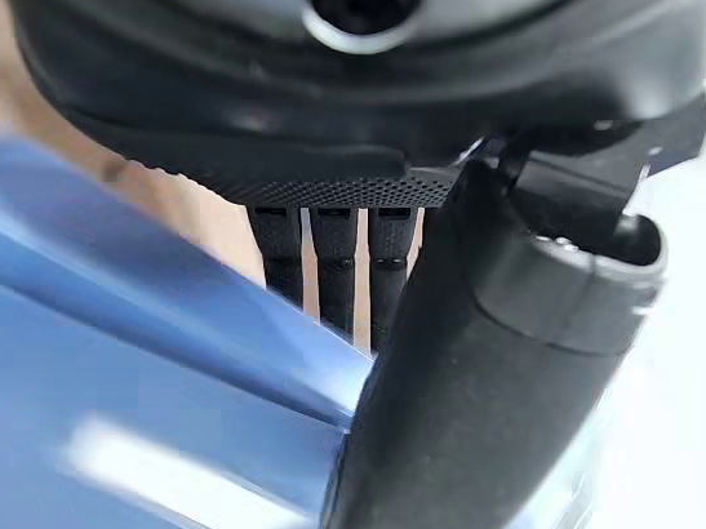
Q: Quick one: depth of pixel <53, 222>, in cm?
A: 11.0 cm.
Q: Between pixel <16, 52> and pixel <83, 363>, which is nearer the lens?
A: Pixel <83, 363>.
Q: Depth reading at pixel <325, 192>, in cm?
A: 9.1 cm.
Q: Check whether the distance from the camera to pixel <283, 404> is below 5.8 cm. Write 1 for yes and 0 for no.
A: 0
